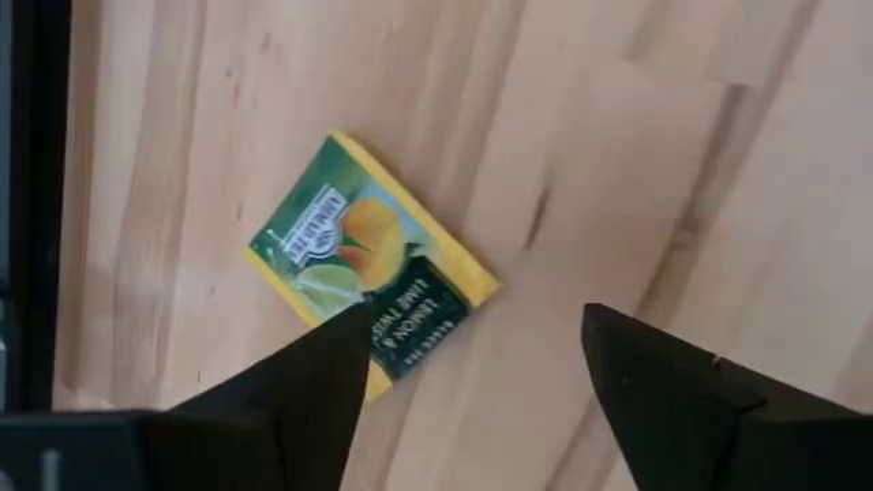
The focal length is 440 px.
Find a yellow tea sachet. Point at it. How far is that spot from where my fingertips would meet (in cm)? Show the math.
Where the fingertips would meet: at (481, 326), depth ≈ 11.0 cm
Yellow tea sachet: at (349, 246), depth ≈ 15.4 cm
Forward = object depth - fingertip depth = 15.4 - 11.0 = 4.4 cm
Right of the fingertips ≈ -4.1 cm
Down from the fingertips ≈ -2.0 cm
Distance = √(forward² + right² + down²) = √(4.4² + (-4.1)² + (-2.0)²) = 6.3 cm
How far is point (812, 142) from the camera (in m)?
0.11
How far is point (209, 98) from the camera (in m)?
0.17
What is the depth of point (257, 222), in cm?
16.8
